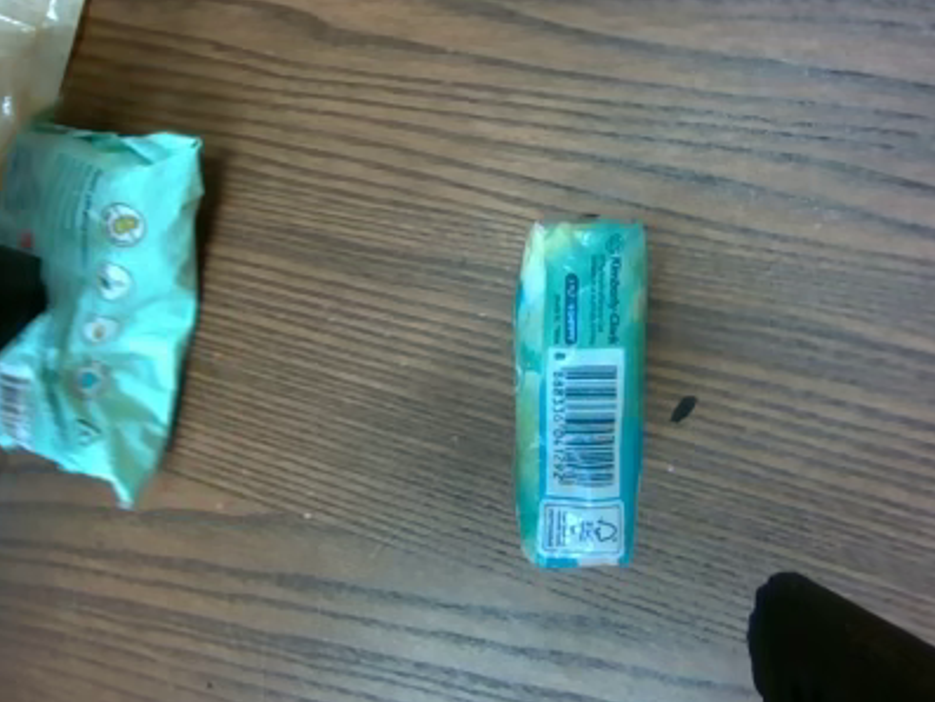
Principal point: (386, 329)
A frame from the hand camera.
### Could you estimate the x, y, z coordinates of the white label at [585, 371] relative to the camera? I'd like them in mm, and the axes are x forward, y left, z up.
(160, -41, -9)

### Compute the position of the mint-green packet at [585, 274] relative to the camera in mm. Axis convention: x forward, y left, z up.
(159, -41, 11)

